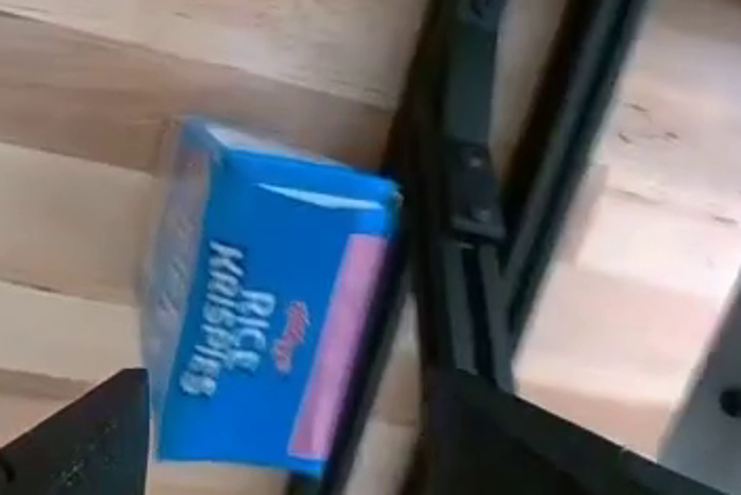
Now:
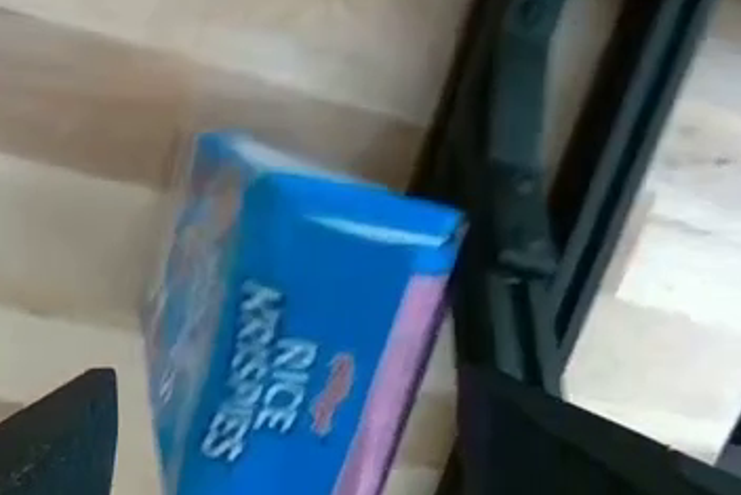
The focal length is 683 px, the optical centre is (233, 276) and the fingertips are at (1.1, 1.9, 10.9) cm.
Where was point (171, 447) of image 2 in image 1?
[160, 390]
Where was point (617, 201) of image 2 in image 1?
[568, 172]
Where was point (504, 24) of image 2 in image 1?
[457, 14]
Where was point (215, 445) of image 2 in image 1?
[193, 383]
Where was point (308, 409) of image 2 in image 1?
[271, 350]
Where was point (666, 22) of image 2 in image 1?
[608, 9]
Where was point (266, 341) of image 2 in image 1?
[232, 293]
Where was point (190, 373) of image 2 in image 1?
[173, 327]
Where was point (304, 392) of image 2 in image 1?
[267, 336]
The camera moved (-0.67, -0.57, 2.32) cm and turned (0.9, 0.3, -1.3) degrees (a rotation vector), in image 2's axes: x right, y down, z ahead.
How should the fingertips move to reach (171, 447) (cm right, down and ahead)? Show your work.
Same point in image 1: (160, 390)
Lens distortion: small
Without the rotation = (160, 390) rotated by (-0.9, -0.3, 1.3) degrees = (153, 399)
Disparity in y = 399 - 447 = -48 px
Pixels from centre = 399 - 276 = 123 px
Depth = (focal length * move down - pixels from centre * move ahead) / disparity = (683 * (-0.57) - 123 * 2.32) / (-48) = (-389.31 - 285.36) / (-48) = -674.67 / (-48) = 14.1 cm
Right of the camera = (x - centre x) * depth / focal length = (171 - 233) * 14.1 / 683 = -1.3 cm
Down from the camera = (y - centre y) * depth / focal length = (447 - 276) * 14.1 / 683 = 3.5 cm
Offset = (right, down, depth) - fingertips = (-1.3, 3.5, 14.1) - (1.1, 1.9, 10.9) = (-2.4, 1.6, 3.2) cm
Between the fingers? no
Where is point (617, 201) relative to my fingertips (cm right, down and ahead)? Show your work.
Same point in image 1: (568, 172)
Lens distortion: small
Without the rotation = (568, 172) rotated by (-0.9, -0.3, 1.3) degrees = (565, 191)
Disparity in x = 565 - 617 = -52 px
Pixels from centre = 565 - 233 = 332 px
Depth = (focal length * move right - pixels from centre * move ahead) / disparity = (683 * (-0.67) - 332 * 2.32) / (-52) = (-457.61 - 770.24) / (-52) = -1227.85 / (-52) = 23.6 cm
Right of the camera = (x - centre x) * depth / focal length = (617 - 233) * 23.6 / 683 = 13.3 cm
Down from the camera = (y - centre y) * depth / focal length = (201 - 276) * 23.6 / 683 = -2.6 cm
Offset = (right, down, depth) - fingertips = (13.3, -2.6, 23.6) - (1.1, 1.9, 10.9) = (12.2, -4.5, 12.7) cm
Between the fingers? no
